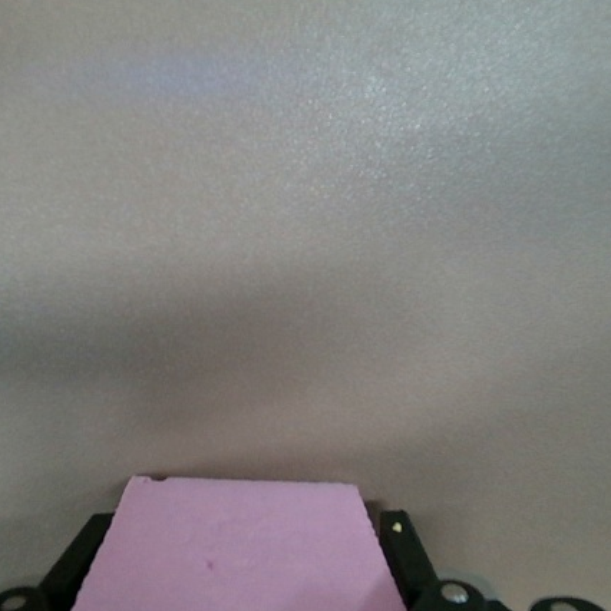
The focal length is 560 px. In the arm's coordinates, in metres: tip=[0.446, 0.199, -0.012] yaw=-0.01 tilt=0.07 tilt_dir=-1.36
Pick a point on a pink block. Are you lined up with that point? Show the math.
Pink block: at (237, 571)
Where the gripper would land: (250, 528)
Gap right in the picture ≈ 0.000 m
Gap up in the picture ≈ 0.018 m (measured in the arm's xy plane; from this camera angle, the point appears below the landing spot)
Picture right, in the arm's axes = (cos(yaw), sin(yaw)) = (cos(-0.01), sin(-0.01)) = (1.000, -0.010)
Picture up, in the arm's axes = (-sin(yaw), cos(yaw)) = (0.010, 1.000)
Move = gap right * picture right + gap up * picture up = 0.000 * (1.000, -0.010) + 0.018 * (0.010, 1.000) = (0.000, 0.018) m
New position = tip + move = (0.446, 0.199) + (0.000, 0.018) = (0.446, 0.217) m
Distance to move = sqrt(0.000^2 + 0.018^2) = 0.018 m
Lined up (within 0.02 m)? 0.018 < 0.02, so yes
